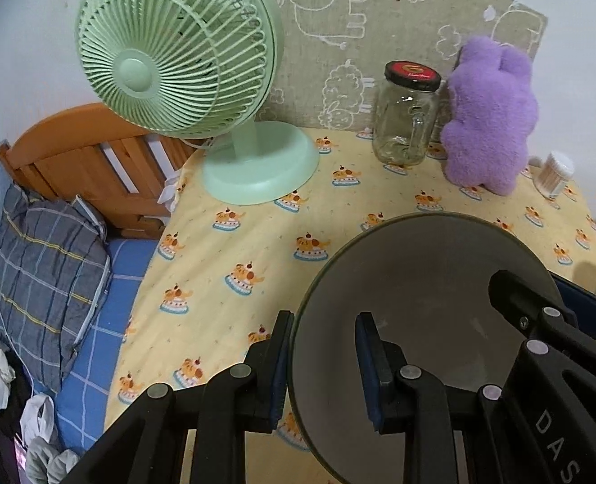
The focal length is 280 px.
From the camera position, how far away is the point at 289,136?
0.39 metres

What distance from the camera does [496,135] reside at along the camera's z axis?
0.868 ft

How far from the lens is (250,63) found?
0.17m

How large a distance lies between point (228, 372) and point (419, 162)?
0.39 metres

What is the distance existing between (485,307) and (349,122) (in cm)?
38.7

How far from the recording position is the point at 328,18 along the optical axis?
28.1 centimetres

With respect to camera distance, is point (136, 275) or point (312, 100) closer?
point (312, 100)

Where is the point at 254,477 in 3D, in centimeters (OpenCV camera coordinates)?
(-4.6, 20.9, 17.9)

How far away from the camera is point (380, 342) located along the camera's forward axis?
3.58 inches

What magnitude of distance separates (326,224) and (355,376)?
0.718ft

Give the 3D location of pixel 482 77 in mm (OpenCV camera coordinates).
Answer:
(226, -211, 245)

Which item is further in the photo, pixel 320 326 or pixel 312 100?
pixel 312 100

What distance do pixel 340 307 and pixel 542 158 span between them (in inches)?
21.03

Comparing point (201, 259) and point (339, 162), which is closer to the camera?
point (201, 259)

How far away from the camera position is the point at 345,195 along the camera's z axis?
0.34 metres

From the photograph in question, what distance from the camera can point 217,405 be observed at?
0.06 m

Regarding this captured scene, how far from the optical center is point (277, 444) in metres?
0.20

